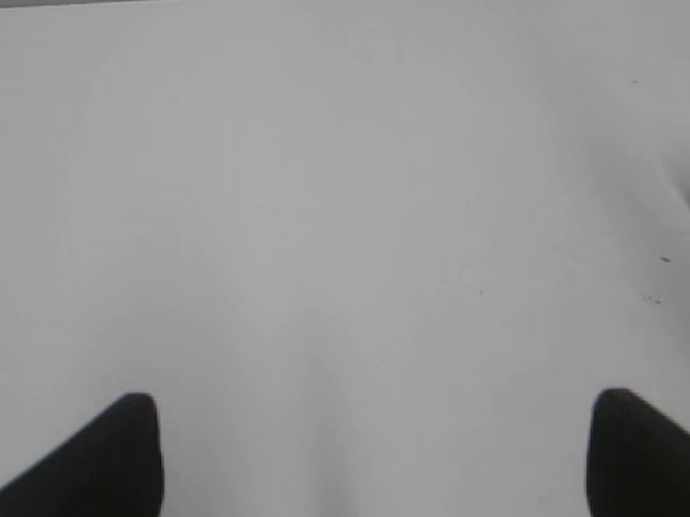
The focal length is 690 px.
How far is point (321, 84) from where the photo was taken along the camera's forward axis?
56.1 centimetres

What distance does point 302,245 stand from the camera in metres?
0.44

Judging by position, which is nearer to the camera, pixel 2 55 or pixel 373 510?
pixel 373 510

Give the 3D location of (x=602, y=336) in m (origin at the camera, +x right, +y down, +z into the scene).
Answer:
(0.148, 0.045, 0.396)

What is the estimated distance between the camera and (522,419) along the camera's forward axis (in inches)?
14.25

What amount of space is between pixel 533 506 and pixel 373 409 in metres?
0.09

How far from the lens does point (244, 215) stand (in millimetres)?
462

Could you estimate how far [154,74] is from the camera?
56.9cm

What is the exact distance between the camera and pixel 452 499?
335 mm

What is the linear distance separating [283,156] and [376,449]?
9.26 inches

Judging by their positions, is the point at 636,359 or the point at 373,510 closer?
the point at 373,510

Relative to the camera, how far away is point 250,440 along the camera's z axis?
1.165ft

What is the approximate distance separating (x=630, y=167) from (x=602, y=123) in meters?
0.05

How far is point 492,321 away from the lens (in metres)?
0.40

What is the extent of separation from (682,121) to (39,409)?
485mm

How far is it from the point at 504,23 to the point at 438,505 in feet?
1.49

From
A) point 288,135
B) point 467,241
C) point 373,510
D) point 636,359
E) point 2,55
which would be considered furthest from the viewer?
point 2,55

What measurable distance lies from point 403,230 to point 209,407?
0.17 m

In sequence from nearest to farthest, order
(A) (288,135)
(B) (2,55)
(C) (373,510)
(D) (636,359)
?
(C) (373,510) < (D) (636,359) < (A) (288,135) < (B) (2,55)

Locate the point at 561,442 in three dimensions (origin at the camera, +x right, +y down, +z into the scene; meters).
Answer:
(0.110, 0.093, 0.354)

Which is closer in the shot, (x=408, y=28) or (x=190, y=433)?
(x=190, y=433)

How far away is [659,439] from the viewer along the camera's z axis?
0.10m

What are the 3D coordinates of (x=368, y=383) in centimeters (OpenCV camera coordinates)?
(1.3, 6.8, 37.6)
